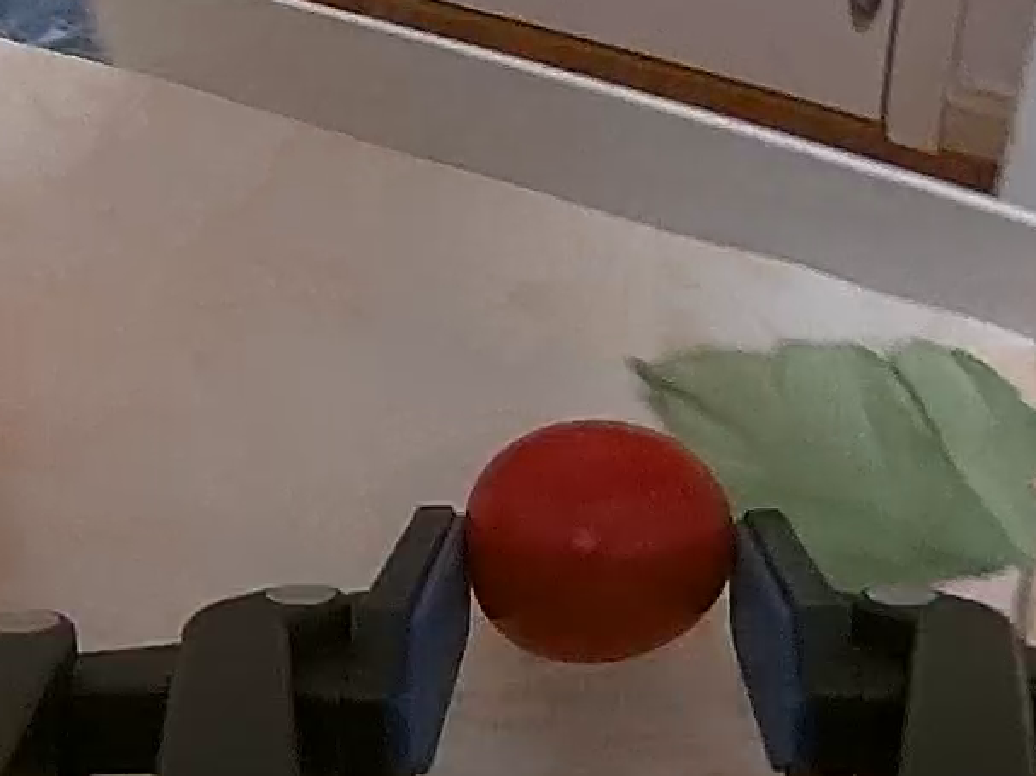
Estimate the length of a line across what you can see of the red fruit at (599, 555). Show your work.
Real span ≈ 2.8 cm
Edges: (599, 420), (599, 664)
Span in the image = 664 − 420 = 244 px
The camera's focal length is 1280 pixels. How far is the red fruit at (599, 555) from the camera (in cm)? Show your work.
Depth = focal length × real span ÷ span in the image = 1280 × 2.8 ÷ 244 = 14.7 cm
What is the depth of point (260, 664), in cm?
8.6
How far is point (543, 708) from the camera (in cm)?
17.3
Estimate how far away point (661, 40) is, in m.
1.425
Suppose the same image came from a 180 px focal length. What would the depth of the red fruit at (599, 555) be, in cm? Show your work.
Depth = focal length × real span ÷ span in the image = 180 × 2.8 ÷ 244 = 2.1 cm
